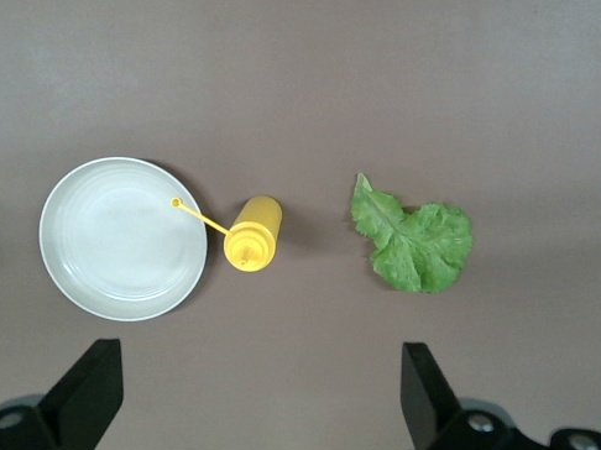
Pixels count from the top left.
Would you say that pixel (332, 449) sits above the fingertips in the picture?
no
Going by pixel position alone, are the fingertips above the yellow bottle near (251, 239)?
no
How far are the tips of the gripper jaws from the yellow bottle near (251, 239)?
about 265 mm
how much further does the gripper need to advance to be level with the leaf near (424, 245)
about 395 mm
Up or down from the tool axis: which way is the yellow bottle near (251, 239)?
down
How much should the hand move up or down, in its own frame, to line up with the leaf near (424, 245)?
down: 64 mm
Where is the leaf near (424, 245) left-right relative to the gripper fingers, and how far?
right: 165 mm
